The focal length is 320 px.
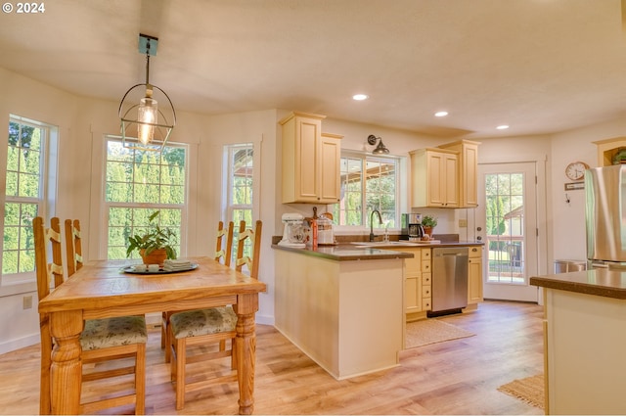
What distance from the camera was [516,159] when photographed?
194 inches

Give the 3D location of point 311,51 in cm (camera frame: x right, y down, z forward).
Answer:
(-1, -124, 255)

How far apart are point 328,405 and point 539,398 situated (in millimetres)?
1375

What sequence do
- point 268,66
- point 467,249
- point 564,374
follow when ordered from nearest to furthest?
point 564,374 → point 268,66 → point 467,249

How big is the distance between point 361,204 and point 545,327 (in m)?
3.15

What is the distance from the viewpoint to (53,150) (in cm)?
332

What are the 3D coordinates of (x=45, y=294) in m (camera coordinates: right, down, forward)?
(-1.42, 0.46, 1.72)

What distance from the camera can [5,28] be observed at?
227cm

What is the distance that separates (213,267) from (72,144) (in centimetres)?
233

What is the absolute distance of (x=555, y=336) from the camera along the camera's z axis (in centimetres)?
134

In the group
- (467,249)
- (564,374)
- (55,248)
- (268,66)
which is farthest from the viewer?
(467,249)

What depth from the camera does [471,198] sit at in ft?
15.4

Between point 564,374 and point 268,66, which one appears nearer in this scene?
point 564,374

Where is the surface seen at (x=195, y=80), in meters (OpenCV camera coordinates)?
(-1.13, -1.22, 3.10)

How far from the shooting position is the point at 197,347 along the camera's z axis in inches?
115

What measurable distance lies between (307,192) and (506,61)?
7.13 feet

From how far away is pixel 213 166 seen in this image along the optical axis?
13.2 ft

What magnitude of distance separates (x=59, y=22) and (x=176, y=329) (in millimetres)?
2186

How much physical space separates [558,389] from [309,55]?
258 centimetres

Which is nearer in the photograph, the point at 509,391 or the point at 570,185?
the point at 509,391

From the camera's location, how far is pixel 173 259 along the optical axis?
2455 millimetres

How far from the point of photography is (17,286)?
118 inches

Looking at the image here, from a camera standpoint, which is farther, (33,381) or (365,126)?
(365,126)
